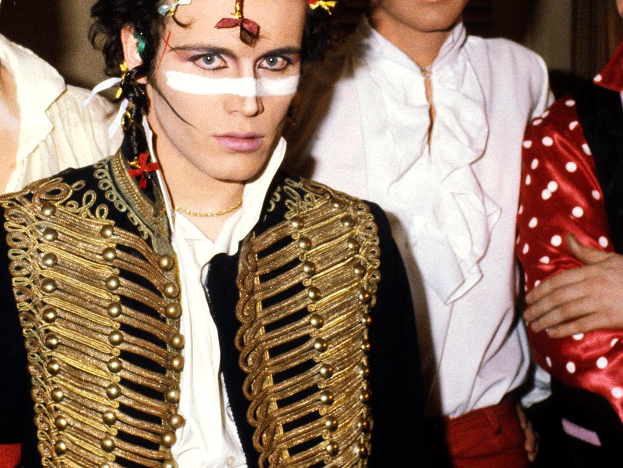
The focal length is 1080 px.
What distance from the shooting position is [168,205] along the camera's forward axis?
170cm

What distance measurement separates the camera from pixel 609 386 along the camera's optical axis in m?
2.11

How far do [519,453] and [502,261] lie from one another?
460mm

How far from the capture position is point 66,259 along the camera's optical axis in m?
1.62

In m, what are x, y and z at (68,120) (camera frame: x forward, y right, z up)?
(2.24, -0.52, 0.24)

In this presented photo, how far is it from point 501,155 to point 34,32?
215cm

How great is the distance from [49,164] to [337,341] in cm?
79

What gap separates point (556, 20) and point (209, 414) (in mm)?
3562

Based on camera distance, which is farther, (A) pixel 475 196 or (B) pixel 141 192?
(A) pixel 475 196

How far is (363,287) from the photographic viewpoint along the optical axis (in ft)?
5.79

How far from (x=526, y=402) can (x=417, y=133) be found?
743mm

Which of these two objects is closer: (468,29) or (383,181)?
(383,181)

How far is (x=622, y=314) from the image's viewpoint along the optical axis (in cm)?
209

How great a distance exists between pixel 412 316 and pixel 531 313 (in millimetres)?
465

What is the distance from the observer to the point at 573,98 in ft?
7.60

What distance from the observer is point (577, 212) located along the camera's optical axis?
2.19 meters

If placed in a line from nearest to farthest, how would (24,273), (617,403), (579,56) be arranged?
(24,273), (617,403), (579,56)

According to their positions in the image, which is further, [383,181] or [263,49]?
[383,181]

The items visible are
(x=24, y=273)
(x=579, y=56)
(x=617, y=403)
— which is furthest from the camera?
(x=579, y=56)

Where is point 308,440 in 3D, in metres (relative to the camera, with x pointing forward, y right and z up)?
(1.70, -0.01, -0.32)

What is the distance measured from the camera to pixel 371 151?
2406 millimetres

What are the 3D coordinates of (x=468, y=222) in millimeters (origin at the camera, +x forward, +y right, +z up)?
(2341, 333, 27)

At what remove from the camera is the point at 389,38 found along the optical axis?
2479mm
